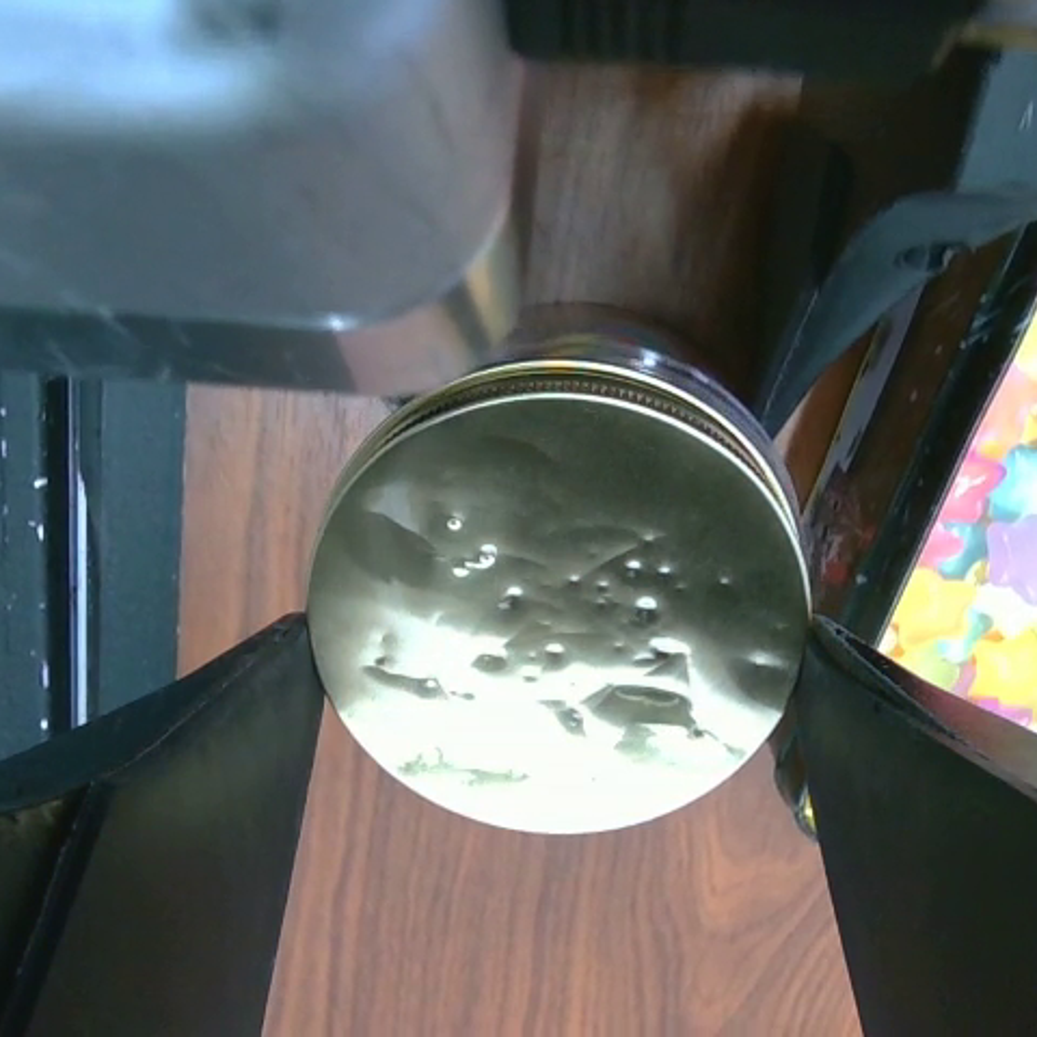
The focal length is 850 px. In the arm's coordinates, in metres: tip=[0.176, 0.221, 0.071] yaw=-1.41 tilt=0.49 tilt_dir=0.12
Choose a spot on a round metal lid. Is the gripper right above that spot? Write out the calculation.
Round metal lid: pixel (560, 605)
Spot straight below the gripper: (557, 634)
Offset right in the picture: about 0.001 m
Offset up in the picture: about 0.011 m
Picture right, in the arm's axes = (cos(yaw), sin(yaw)) = (cos(-1.41), sin(-1.41)) = (0.160, -0.987)
Picture up, in the arm's axes = (-sin(yaw), cos(yaw)) = (0.987, 0.160)
Move = offset right * picture right + offset up * picture up = 0.001 * (0.160, -0.987) + 0.011 * (0.987, 0.160) = (0.011, 0.001) m
Goal = tip + move = (0.176, 0.221) + (0.011, 0.001) = (0.187, 0.222) m
Distance to move = sqrt(0.011^2 + 0.001^2) = 0.011 m
Lined up (within 0.02 m)? 0.011 < 0.02, so yes
